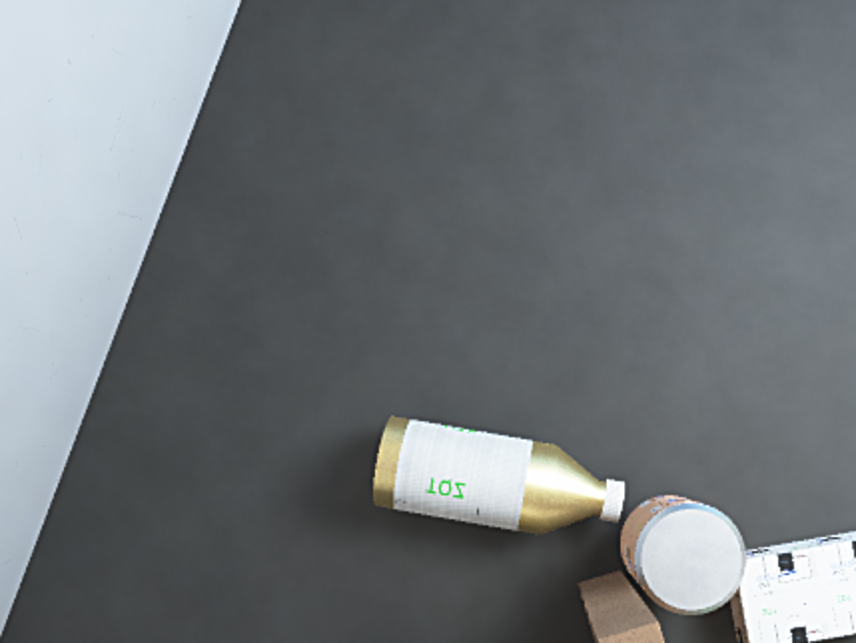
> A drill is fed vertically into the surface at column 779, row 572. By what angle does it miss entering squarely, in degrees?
0
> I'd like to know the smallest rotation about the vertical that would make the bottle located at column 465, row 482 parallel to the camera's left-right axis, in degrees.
10
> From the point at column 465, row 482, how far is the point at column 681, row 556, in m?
0.16
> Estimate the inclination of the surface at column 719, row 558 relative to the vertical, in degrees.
90
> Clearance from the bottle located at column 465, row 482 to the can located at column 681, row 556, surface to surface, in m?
0.01
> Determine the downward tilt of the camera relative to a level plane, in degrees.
80
